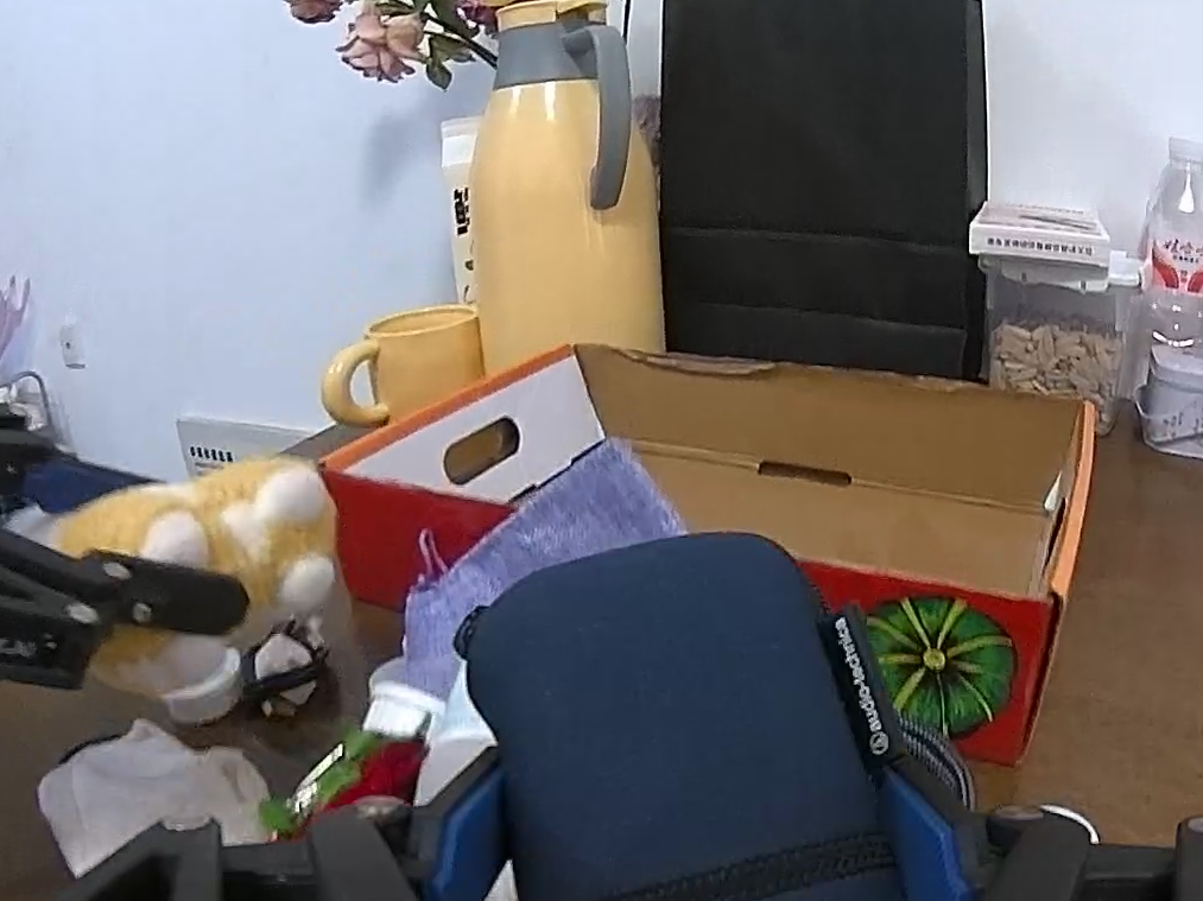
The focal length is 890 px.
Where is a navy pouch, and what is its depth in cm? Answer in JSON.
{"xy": [695, 830], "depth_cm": 11.6}
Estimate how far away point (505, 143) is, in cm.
55.4
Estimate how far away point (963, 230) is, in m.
0.58
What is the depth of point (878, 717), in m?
0.13
